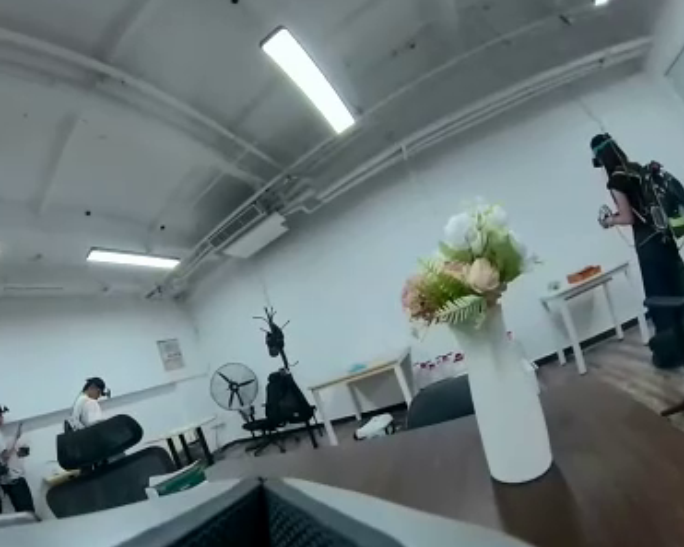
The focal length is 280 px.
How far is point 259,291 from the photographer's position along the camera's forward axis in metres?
4.129

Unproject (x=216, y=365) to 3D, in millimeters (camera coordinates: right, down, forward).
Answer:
(-2132, 1555, 4264)

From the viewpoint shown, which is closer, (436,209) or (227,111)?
(227,111)

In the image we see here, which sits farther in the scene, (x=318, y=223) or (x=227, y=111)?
(x=318, y=223)

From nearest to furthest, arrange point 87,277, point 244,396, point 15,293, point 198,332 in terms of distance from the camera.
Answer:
point 15,293 < point 87,277 < point 244,396 < point 198,332

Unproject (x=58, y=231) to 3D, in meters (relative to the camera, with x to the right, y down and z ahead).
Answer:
(-2.824, -0.629, 1.994)

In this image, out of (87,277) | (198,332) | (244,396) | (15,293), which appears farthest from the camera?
(198,332)

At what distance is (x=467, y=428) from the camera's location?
1.746 ft

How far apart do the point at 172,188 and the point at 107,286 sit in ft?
5.610

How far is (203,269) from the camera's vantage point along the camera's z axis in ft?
14.636

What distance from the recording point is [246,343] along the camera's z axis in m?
4.091

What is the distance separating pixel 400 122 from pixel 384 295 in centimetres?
213.4

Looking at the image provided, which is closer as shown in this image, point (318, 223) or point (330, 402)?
point (330, 402)

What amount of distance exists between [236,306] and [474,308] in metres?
4.362

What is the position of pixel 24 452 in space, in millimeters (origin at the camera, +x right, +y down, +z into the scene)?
(-3180, 1684, 1265)

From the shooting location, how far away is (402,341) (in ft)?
10.673

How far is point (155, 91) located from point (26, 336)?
3.082 meters

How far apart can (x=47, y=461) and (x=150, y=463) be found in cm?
268.8

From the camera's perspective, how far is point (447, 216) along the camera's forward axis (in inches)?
129.88

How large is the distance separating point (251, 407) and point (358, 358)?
64.59 inches

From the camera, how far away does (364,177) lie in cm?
333.2

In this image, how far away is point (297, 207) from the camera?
346.3 cm

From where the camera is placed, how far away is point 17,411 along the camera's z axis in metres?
1.434
